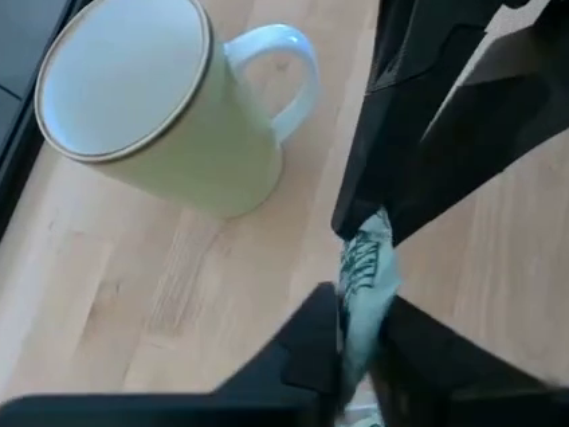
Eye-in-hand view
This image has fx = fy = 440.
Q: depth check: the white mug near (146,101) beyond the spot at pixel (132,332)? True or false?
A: false
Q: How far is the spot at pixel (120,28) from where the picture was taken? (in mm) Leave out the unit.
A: 208
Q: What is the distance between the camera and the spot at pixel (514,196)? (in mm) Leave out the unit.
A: 233
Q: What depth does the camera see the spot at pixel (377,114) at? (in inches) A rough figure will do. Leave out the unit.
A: 4
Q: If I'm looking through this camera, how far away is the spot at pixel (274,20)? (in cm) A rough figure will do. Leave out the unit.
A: 33
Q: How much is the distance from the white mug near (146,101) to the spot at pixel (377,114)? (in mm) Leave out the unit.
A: 126
